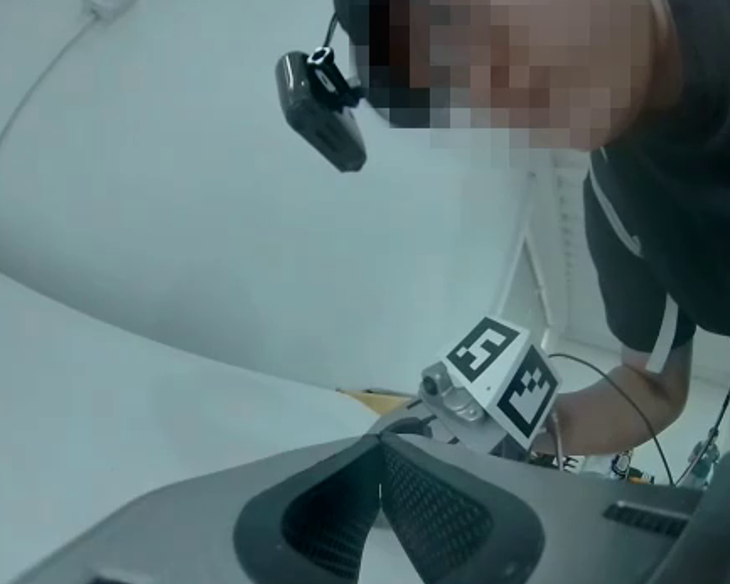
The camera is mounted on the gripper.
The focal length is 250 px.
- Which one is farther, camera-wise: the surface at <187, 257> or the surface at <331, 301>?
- Given the surface at <187, 257> and the surface at <331, 301>, the farther one from the lens is the surface at <331, 301>.
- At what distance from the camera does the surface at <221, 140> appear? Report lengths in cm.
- From the lens, the surface at <221, 140> is about 42.5 cm away.
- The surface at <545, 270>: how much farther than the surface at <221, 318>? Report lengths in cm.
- Behind the surface at <221, 318>, at a greater camera distance, sits the surface at <545, 270>, by 186.1 cm.
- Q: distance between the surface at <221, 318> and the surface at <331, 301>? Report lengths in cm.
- Measured in 3D, the distance from the surface at <221, 318> to the surface at <331, 301> is 27.7 cm.
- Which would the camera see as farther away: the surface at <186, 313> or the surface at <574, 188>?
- Checking the surface at <186, 313> against the surface at <574, 188>, the farther from the camera turns out to be the surface at <574, 188>.
